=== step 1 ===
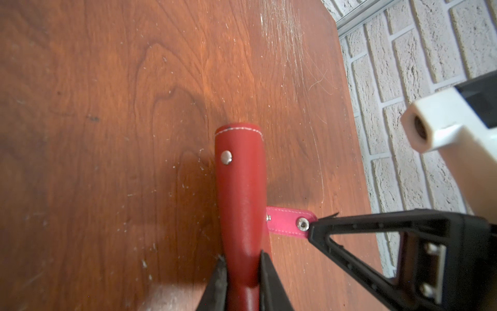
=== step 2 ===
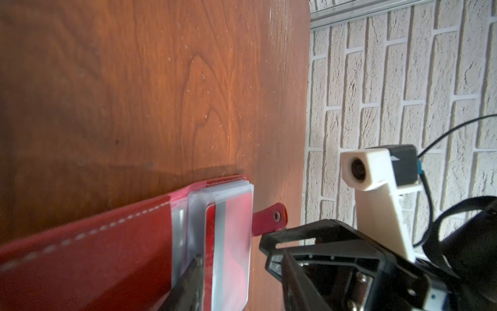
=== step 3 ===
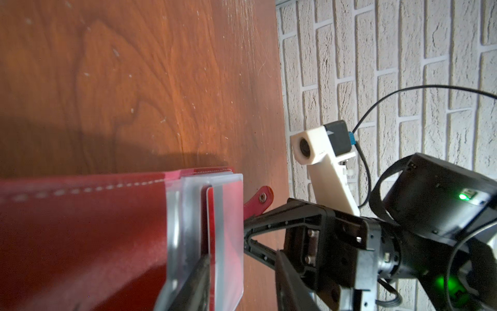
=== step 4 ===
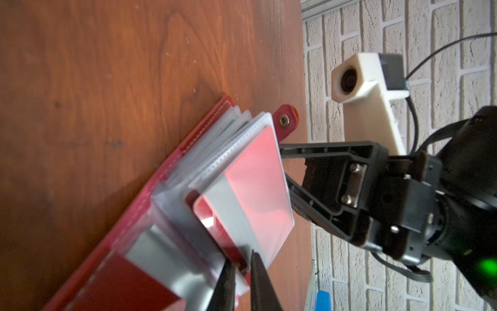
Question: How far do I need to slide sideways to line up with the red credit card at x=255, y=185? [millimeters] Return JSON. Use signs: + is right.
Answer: {"right_mm": 7}

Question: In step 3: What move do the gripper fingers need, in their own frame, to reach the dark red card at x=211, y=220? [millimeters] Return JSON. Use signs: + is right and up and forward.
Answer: {"right_mm": -17, "up_mm": 17, "forward_mm": 12}

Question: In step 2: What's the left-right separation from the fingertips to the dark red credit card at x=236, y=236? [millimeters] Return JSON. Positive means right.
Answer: {"right_mm": -4}

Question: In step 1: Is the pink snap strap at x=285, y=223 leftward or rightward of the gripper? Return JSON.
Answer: {"value": "right"}

